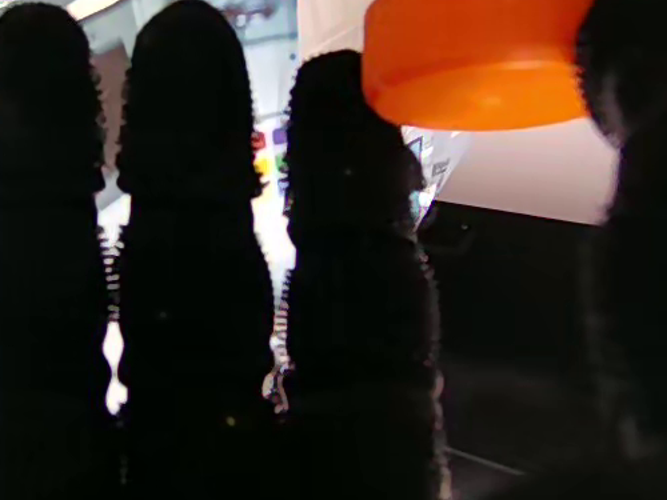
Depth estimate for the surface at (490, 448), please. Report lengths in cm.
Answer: About 346.3 cm.
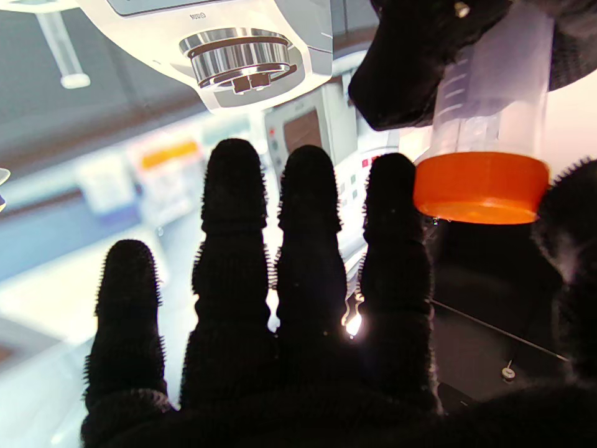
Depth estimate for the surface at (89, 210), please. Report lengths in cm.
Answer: About 54.5 cm.
